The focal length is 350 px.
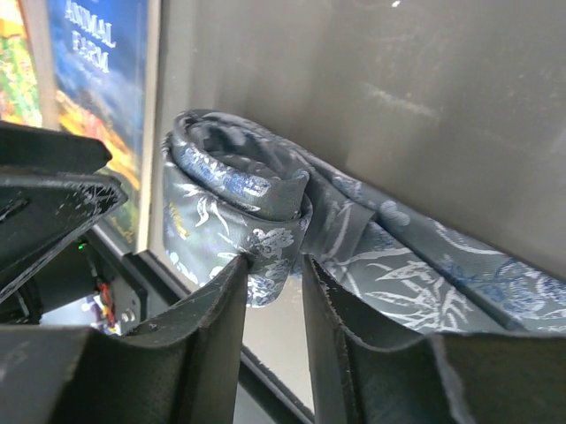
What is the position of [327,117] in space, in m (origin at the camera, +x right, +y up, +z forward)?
(0.019, 0.041, 0.146)

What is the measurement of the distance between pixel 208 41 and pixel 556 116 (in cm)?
15.6

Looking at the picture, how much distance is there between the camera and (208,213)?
0.135 m

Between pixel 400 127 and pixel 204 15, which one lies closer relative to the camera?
pixel 400 127

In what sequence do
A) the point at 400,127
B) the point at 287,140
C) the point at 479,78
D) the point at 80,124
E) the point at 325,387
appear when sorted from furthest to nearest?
the point at 80,124, the point at 287,140, the point at 400,127, the point at 479,78, the point at 325,387

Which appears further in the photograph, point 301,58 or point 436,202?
point 301,58

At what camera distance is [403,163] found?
130 millimetres

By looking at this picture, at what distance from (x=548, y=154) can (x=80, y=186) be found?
0.543 feet

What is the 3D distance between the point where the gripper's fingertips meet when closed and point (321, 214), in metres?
0.029

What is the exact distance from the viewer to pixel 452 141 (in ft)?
0.384

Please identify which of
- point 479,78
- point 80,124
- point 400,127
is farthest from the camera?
point 80,124

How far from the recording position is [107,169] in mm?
278

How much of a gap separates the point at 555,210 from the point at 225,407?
11.0 cm

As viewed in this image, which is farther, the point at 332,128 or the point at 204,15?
the point at 204,15

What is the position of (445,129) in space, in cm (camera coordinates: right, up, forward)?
(5.5, 2.9, 11.7)

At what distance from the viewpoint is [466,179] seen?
0.117m

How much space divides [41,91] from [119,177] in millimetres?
123

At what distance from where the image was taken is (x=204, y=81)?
18.9 centimetres

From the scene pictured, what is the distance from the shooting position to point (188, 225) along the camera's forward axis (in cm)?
14.5

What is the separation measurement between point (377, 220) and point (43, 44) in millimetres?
313

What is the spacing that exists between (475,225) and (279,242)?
0.070 meters

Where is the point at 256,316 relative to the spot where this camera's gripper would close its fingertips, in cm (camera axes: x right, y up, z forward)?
(-1.3, -4.5, 7.1)

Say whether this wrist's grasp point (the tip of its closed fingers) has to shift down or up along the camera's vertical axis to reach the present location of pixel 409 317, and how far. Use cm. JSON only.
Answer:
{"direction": "down", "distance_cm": 2.0}

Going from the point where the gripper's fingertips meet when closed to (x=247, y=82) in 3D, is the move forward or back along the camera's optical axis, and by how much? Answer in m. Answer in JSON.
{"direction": "forward", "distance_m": 0.021}

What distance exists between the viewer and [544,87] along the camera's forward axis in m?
0.097

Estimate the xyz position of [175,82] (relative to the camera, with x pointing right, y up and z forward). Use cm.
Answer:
(-6.4, 7.9, 20.6)

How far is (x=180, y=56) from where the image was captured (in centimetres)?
19.7
